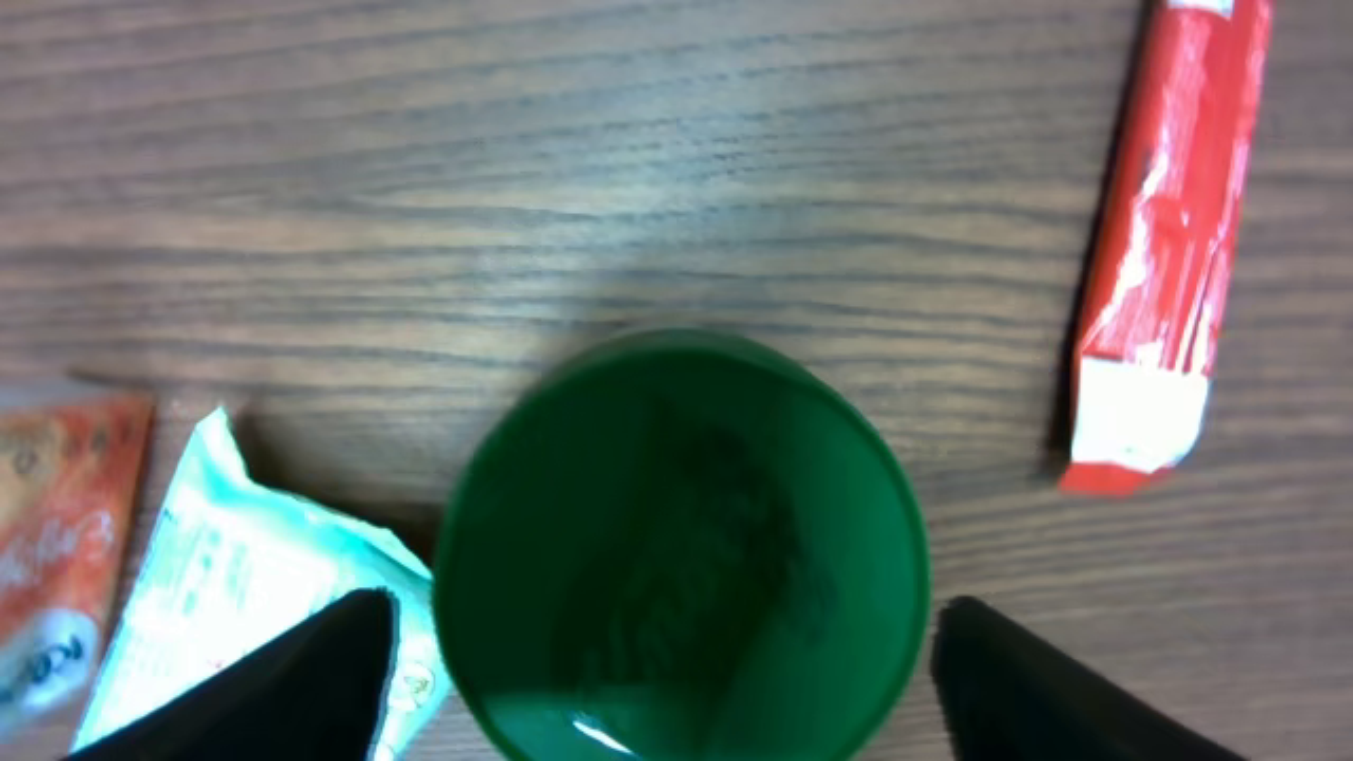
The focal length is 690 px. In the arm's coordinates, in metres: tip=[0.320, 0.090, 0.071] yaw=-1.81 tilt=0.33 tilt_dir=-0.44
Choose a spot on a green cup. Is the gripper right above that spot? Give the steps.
Green cup: pixel (681, 544)
Spot straight below the gripper: (669, 629)
Offset right in the image ≈ 0.001 m
Offset up in the image ≈ 0.015 m
Image right, in the arm's axes = (cos(yaw), sin(yaw)) = (cos(-1.81), sin(-1.81)) = (-0.237, -0.972)
Image up, in the arm's axes = (-sin(yaw), cos(yaw)) = (0.972, -0.237)
Move = offset right × image right + offset up × image up = 0.001 × (-0.237, -0.972) + 0.015 × (0.972, -0.237) = (0.014, -0.005) m
Target = tip + move = (0.320, 0.090) + (0.014, -0.005) = (0.334, 0.085) m
Distance to move = √(0.014² + (-0.005)²) = 0.015 m
Lined up (within 0.02 m)? 0.015 < 0.02, so yes
